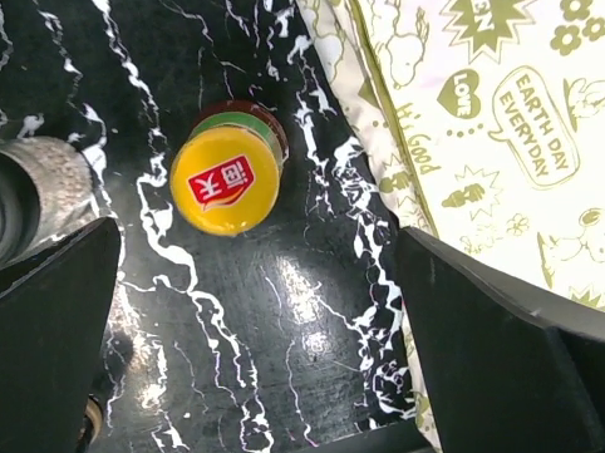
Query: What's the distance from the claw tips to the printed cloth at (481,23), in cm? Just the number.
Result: 21.8
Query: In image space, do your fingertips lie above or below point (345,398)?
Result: above
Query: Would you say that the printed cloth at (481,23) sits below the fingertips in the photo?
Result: no
